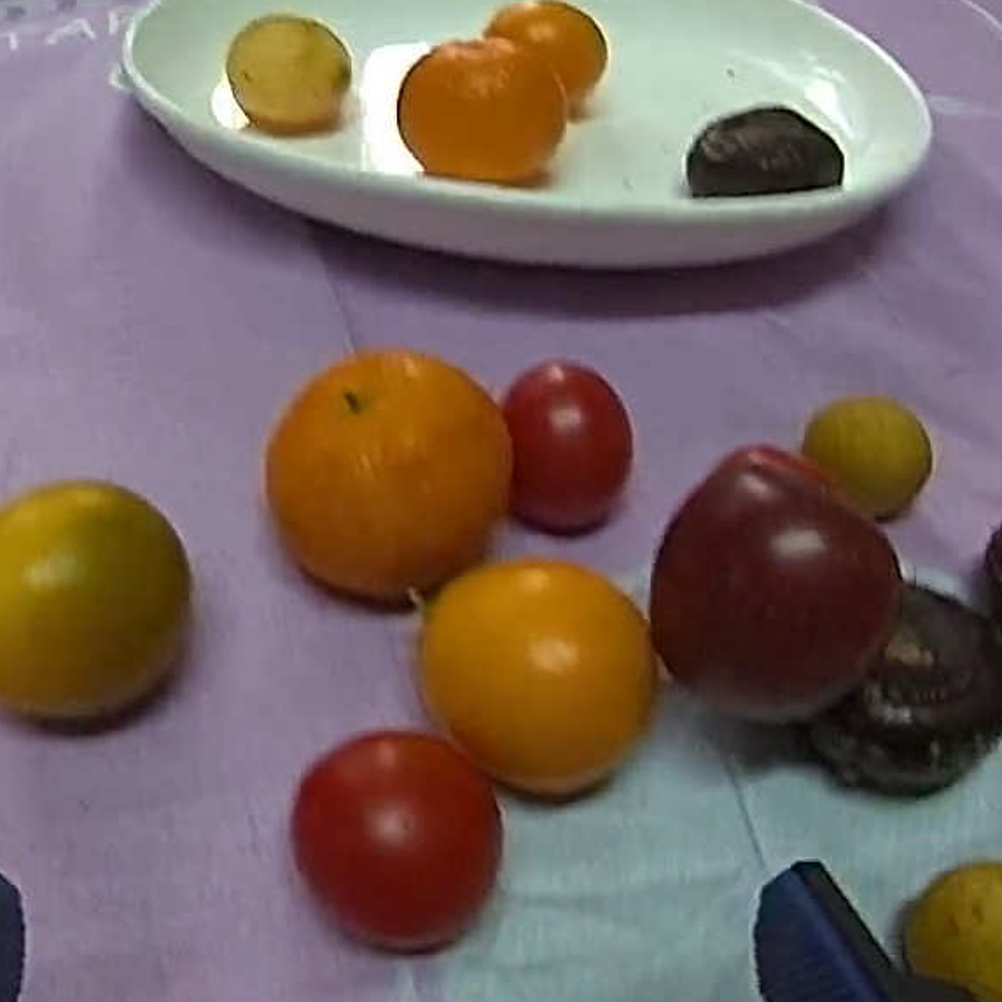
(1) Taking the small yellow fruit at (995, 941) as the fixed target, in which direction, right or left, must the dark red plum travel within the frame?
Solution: right
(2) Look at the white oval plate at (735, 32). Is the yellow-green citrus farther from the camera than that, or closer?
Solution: closer
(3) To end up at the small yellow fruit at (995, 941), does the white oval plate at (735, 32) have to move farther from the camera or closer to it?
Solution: closer
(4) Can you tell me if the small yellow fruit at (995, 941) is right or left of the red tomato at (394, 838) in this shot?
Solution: right
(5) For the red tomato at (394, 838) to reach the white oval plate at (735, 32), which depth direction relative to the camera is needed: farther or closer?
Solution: farther
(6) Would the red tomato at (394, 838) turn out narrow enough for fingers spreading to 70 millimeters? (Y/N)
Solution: Y
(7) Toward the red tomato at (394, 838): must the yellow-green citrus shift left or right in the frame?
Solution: right
